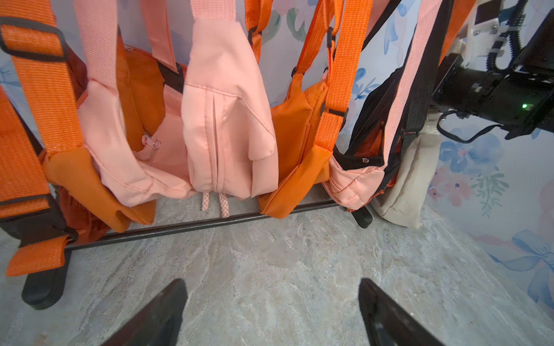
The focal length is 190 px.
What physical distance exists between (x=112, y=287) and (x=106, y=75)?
0.870 ft

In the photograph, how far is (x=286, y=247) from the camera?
15.07 inches

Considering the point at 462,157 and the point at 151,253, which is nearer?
the point at 151,253

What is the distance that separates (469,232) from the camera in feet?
2.012

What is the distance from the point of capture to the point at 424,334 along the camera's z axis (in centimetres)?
6.1

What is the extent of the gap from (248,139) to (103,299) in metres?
0.284

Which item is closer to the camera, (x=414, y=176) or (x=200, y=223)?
(x=200, y=223)

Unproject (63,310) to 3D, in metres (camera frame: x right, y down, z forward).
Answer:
(-0.264, 0.159, 0.243)

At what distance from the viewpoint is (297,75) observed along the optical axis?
0.312 meters

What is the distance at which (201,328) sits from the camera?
0.883 feet

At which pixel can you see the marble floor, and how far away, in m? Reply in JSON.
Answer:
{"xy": [269, 255], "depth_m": 0.364}

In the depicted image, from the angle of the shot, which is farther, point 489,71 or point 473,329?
point 473,329

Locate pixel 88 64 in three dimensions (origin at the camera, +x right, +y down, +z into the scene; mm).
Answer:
(-146, -83, 153)

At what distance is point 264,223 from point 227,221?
7.6 centimetres

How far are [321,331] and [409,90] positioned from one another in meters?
0.358

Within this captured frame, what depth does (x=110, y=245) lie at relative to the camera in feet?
0.994

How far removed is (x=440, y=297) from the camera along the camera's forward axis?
0.406 m

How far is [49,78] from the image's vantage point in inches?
5.47
